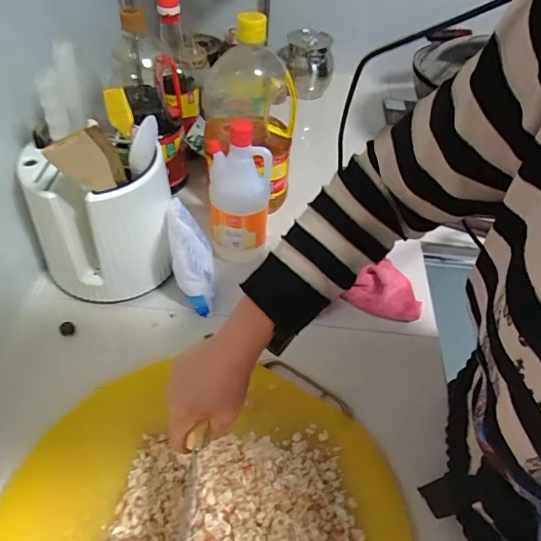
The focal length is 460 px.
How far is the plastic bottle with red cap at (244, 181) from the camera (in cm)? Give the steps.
Endpoints: (240, 118), (240, 261)
Real size ≈ 20.4 cm
Size in pixels = 261 − 118 = 143 px
Depth = focal length × real size / size in pixels = 460 × 20.4 / 143 = 65.6 cm
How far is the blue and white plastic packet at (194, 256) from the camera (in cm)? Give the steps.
Endpoints: (184, 204), (198, 314)
Real size ≈ 15.6 cm
Size in pixels = √((198 − 184)² + (314 − 204)²) = 111 px
Depth = focal length × real size / size in pixels = 460 × 15.6 / 111 = 64.6 cm
